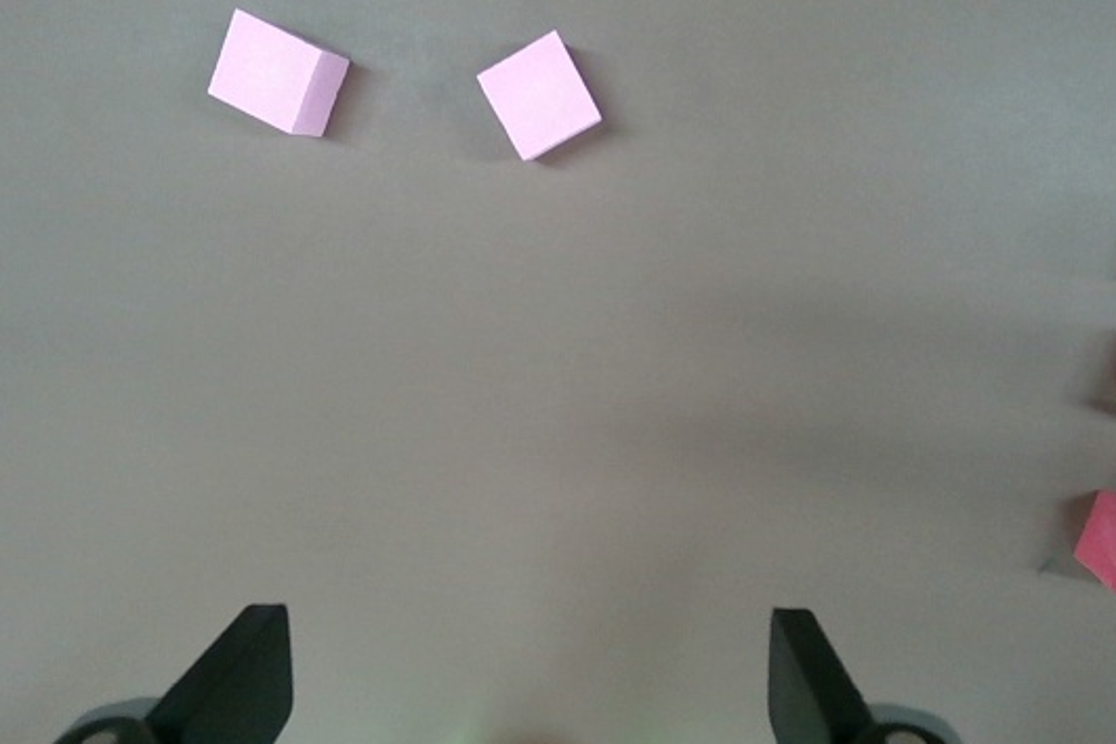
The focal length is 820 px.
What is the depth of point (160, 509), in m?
0.683
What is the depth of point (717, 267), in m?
0.617
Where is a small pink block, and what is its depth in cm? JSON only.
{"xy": [276, 76], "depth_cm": 54.6}
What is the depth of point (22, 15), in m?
0.599
